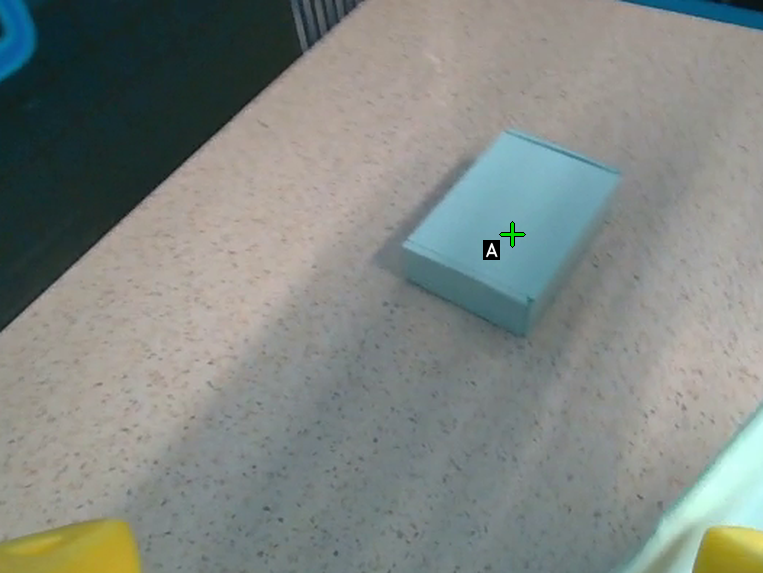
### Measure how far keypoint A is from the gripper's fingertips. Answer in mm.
340

